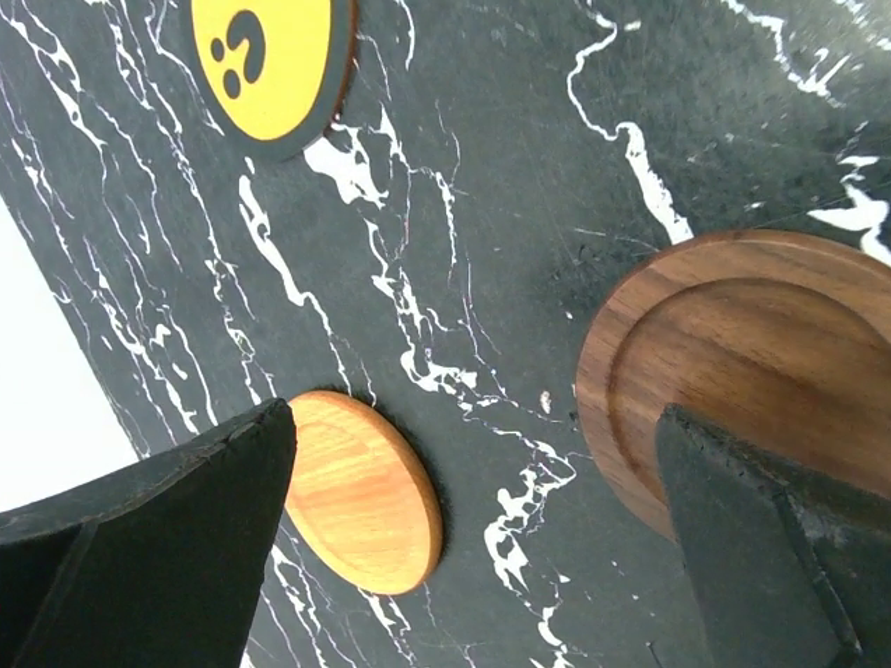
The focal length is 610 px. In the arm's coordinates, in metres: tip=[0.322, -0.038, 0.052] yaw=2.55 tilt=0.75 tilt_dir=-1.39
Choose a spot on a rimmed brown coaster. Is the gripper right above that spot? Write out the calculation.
Rimmed brown coaster: pixel (763, 329)
Spot straight below the gripper: (543, 363)
Error right in the image ≈ 0.058 m
Error up in the image ≈ 0.023 m
Image right, in the arm's axes = (cos(yaw), sin(yaw)) = (cos(2.55), sin(2.55)) = (-0.830, 0.558)
Image up, in the arm's axes = (-sin(yaw), cos(yaw)) = (-0.558, -0.830)
Move = error right × image right + error up × image up = 0.058 × (-0.830, 0.558) + 0.023 × (-0.558, -0.830) = (-0.061, 0.013) m
Target = tip + move = (0.322, -0.038) + (-0.061, 0.013) = (0.261, -0.025) m
Length of the move = √((-0.061)² + 0.013²) = 0.062 m
Lined up (within 0.02 m)? 0.062 ≥ 0.02, so no
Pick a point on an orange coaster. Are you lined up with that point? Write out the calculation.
Orange coaster: pixel (360, 503)
Spot straight below the gripper: (543, 363)
Error right in the image ≈ -0.076 m
Error up in the image ≈ -0.077 m
Image right, in the arm's axes = (cos(yaw), sin(yaw)) = (cos(2.55), sin(2.55)) = (-0.830, 0.558)
Image up, in the arm's axes = (-sin(yaw), cos(yaw)) = (-0.558, -0.830)
Move = error right × image right + error up × image up = -0.076 × (-0.830, 0.558) + (-0.077) × (-0.558, -0.830) = (0.106, 0.022) m
Target = tip + move = (0.322, -0.038) + (0.106, 0.022) = (0.428, -0.016) m
Length of the move = √(0.106² + 0.022²) = 0.108 m
Lined up (within 0.02 m)? 0.108 ≥ 0.02, so no
